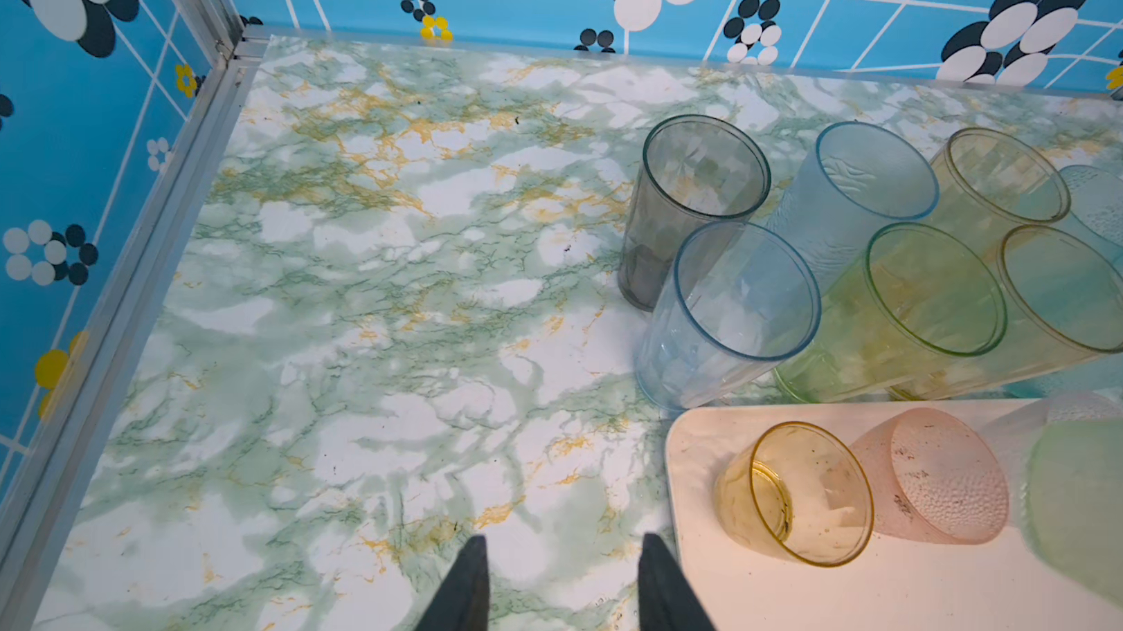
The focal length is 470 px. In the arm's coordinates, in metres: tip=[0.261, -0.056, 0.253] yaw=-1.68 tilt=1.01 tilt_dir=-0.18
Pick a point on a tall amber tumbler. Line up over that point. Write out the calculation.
Tall amber tumbler: at (1074, 316)
Going straight down, the gripper lands at: (515, 580)
Error right in the image ≈ 0.339 m
Error up in the image ≈ 0.129 m
Image right, in the arm's axes = (cos(yaw), sin(yaw)) = (cos(-1.68), sin(-1.68)) = (-0.109, -0.994)
Image up, in the arm's axes = (-sin(yaw), cos(yaw)) = (0.994, -0.109)
Move = error right · image right + error up · image up = 0.339 · (-0.109, -0.994) + 0.129 · (0.994, -0.109) = (0.091, -0.351) m
New position = tip + move = (0.261, -0.056) + (0.091, -0.351) = (0.352, -0.407) m
Distance to move = √(0.091² + (-0.351)²) = 0.363 m
Lined up before the move (within 0.02 m)? 0.363 ≥ 0.02, so no
